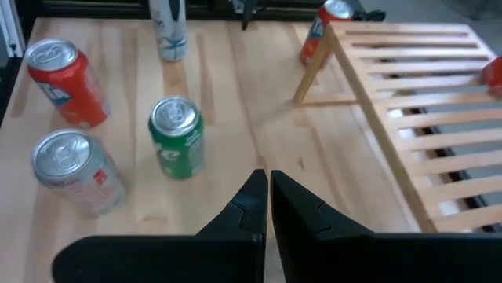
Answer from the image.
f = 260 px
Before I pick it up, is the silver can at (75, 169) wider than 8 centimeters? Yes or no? no
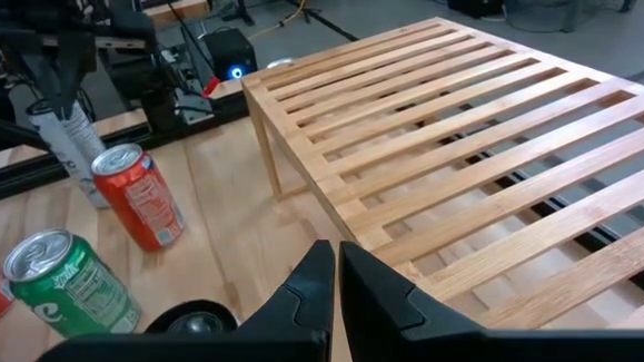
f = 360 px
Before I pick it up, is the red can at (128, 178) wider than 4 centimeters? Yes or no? yes
